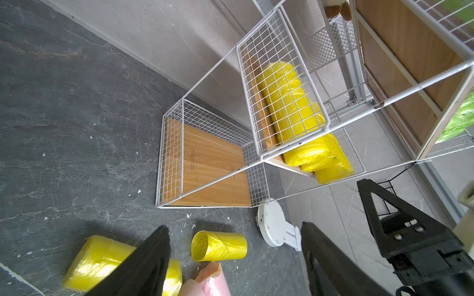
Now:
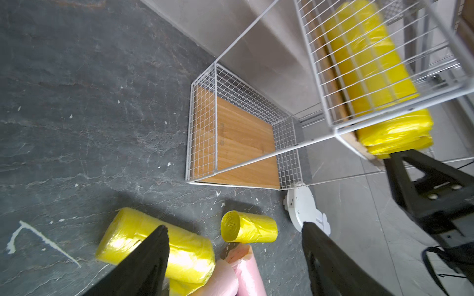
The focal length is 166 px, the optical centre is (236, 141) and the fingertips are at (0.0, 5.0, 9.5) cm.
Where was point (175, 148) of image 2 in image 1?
[145, 175]
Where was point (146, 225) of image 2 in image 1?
[114, 250]
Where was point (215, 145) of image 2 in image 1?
[181, 170]
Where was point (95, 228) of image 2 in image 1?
[63, 259]
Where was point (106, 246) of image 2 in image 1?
[73, 272]
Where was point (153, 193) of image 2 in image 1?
[122, 220]
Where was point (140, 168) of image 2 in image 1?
[110, 197]
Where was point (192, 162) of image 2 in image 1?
[162, 187]
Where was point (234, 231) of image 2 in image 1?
[203, 250]
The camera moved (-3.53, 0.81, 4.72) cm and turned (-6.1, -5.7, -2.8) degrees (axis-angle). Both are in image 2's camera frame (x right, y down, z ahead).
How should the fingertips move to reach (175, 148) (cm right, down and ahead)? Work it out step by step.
In image 1: (145, 175)
Lens distortion: small
Corrected for the turn = (145, 175) rotated by (6.1, 5.7, 2.8) degrees = (166, 152)
Shift in x = 166 − 175 = -9 px, too small to triangulate
Depth by eye ≈ 29.3 cm
Right of the camera ≈ -10.8 cm
Down from the camera ≈ 1.0 cm
From the fingertips = (right, down, depth) − fingertips = (-10.8, 1.0, 29.3) − (0.0, 5.0, 9.5) = (-10.8, -4.0, 19.8) cm
Between the fingers? no
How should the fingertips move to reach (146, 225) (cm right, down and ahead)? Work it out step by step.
In image 1: (114, 250)
Lens distortion: small
Corrected for the turn = (114, 250) rotated by (6.1, 5.7, 2.8) degrees = (140, 216)
Shift in y = 216 − 225 = -9 px, too small to triangulate
Depth by eye ≈ 19.3 cm
Right of the camera ≈ -10.5 cm
Down from the camera ≈ 9.1 cm
From the fingertips = (right, down, depth) − fingertips = (-10.5, 9.1, 19.3) − (0.0, 5.0, 9.5) = (-10.5, 4.1, 9.8) cm
Between the fingers? no
